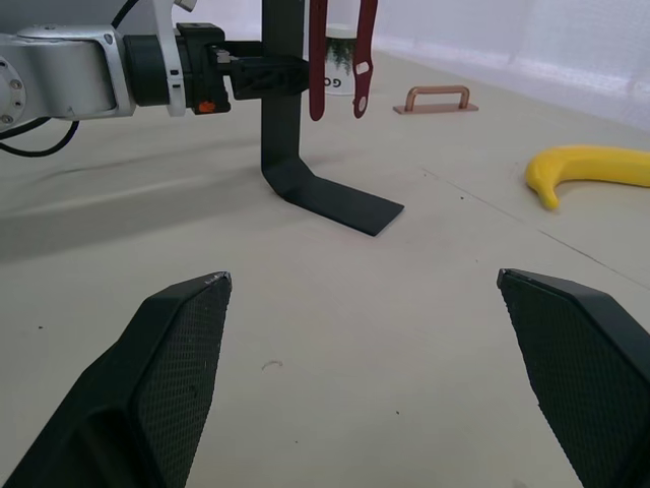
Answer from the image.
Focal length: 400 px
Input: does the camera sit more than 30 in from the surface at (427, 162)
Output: No
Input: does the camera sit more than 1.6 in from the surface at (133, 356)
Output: Yes
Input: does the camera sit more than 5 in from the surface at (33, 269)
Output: Yes
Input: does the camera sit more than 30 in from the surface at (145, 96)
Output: No
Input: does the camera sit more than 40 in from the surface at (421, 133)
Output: No
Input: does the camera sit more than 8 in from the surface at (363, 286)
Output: Yes
